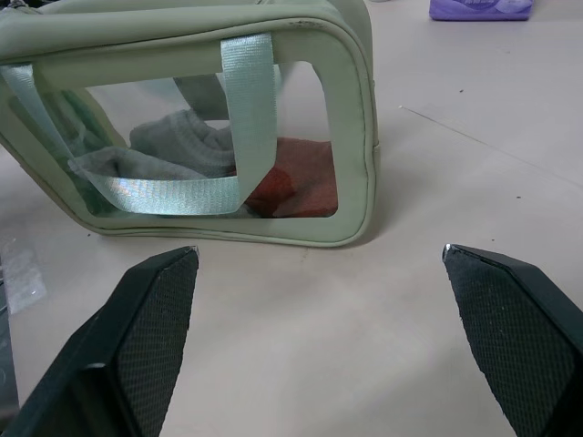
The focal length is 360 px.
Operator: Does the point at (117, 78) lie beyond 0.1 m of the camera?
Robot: yes
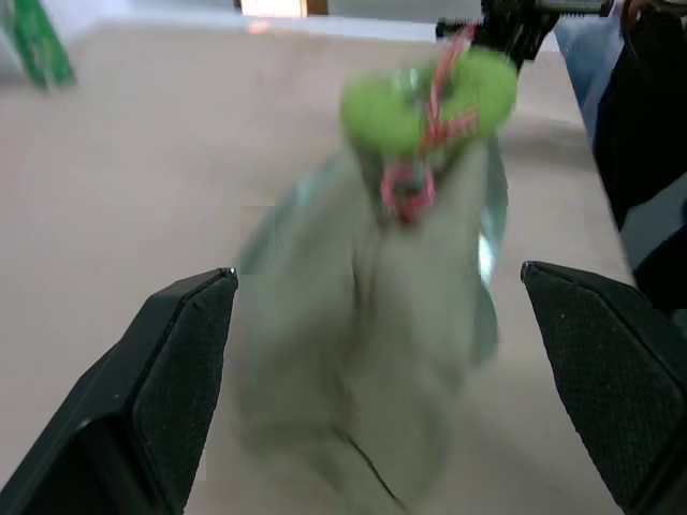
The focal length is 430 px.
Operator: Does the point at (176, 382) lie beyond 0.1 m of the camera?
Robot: no
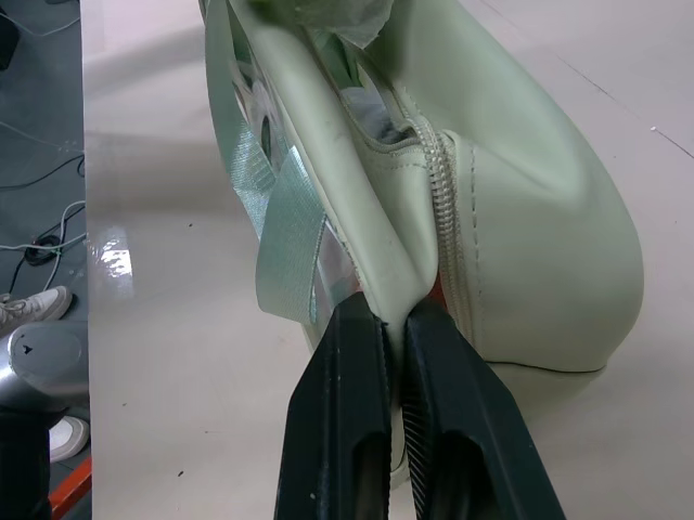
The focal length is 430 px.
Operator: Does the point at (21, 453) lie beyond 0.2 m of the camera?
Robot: yes
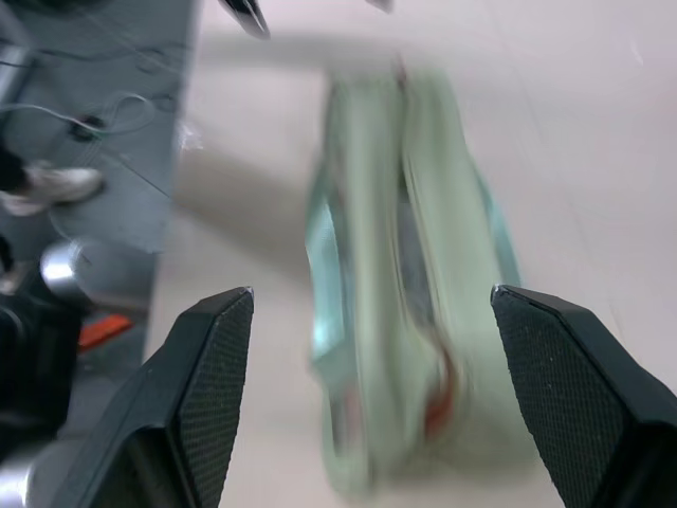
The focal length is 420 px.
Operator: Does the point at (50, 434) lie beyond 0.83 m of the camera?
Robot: no
